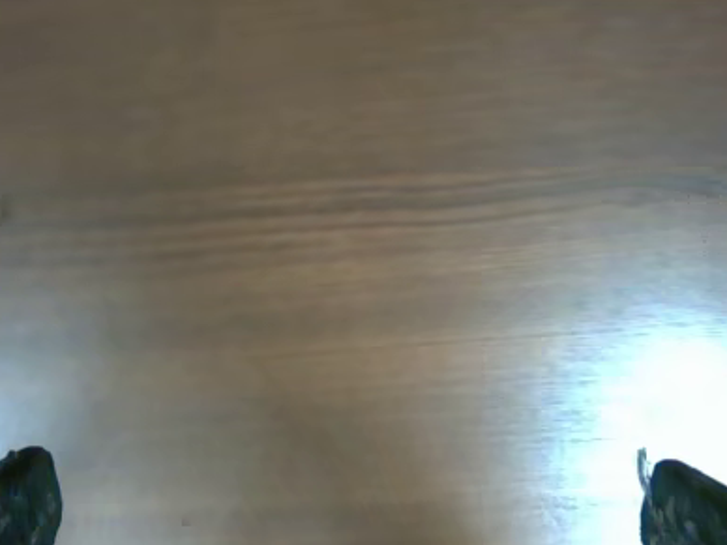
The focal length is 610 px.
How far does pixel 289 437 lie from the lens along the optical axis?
15.20 inches

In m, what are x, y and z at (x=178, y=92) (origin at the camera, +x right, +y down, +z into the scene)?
(-0.100, -0.098, 0.328)

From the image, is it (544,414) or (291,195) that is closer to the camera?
(291,195)

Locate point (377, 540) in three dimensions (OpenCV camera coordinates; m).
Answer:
(0.009, 0.178, 0.407)

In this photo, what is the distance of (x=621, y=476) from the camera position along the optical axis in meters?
0.384

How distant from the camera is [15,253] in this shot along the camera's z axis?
359 millimetres

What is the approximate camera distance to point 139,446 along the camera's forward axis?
39.3cm

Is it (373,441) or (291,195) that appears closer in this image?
(291,195)

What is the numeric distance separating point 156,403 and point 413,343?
0.167 m

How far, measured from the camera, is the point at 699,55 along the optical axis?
311mm

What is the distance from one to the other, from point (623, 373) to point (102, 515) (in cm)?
35.1

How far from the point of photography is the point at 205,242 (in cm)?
35.1

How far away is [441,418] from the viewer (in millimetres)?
378

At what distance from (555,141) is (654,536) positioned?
26.5 cm

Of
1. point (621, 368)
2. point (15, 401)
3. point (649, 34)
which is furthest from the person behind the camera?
point (15, 401)

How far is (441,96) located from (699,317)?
0.643 ft

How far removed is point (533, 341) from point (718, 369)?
111 mm

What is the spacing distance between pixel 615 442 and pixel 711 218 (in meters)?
0.146

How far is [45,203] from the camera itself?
34.9 centimetres

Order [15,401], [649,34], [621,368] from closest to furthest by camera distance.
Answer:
1. [649,34]
2. [621,368]
3. [15,401]

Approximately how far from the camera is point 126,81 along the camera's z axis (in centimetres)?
32.7

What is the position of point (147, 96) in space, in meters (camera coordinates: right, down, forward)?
(-0.118, -0.096, 0.329)

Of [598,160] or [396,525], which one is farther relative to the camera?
[396,525]
